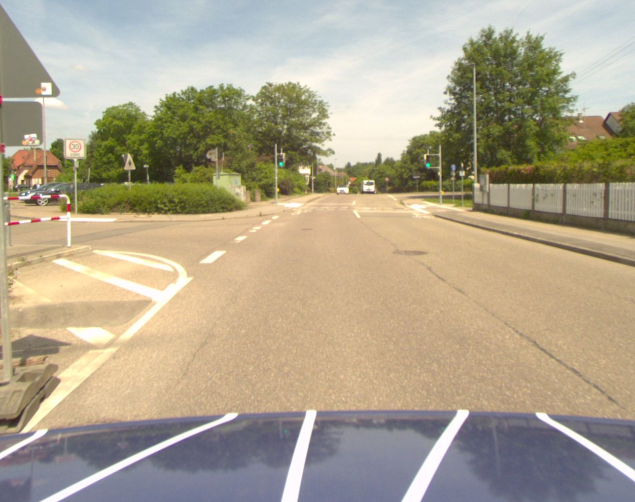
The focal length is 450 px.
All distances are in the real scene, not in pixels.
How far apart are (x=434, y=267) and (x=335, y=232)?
23.1 feet

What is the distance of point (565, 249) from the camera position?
36.5 ft

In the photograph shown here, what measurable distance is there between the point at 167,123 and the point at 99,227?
164 feet

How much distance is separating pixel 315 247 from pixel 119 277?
497cm

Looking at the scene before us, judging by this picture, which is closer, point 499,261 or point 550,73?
point 499,261

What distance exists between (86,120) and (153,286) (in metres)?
4.12

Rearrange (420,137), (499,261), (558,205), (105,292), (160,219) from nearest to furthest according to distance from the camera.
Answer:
(105,292), (499,261), (558,205), (160,219), (420,137)

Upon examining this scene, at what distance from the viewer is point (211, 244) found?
41.7ft

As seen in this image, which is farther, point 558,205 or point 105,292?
point 558,205

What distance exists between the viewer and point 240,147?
3840cm

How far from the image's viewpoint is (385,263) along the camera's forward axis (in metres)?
9.52

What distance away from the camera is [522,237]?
44.9 ft

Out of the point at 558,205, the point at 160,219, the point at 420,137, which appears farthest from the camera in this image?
the point at 420,137

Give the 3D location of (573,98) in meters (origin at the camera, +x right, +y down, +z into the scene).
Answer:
(21.63, -12.99, 36.97)

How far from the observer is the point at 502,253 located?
11.1 m

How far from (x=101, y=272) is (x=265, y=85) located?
59.6 m

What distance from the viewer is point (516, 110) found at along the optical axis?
38.4 metres

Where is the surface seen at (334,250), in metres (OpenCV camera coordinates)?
(0.39, -0.06, 11.45)

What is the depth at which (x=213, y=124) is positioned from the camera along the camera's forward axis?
5545 cm

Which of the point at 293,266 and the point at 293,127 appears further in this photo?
the point at 293,127

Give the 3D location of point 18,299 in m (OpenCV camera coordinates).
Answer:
(-4.60, 0.72, 6.98)

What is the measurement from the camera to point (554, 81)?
3817cm

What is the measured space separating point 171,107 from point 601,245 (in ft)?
211
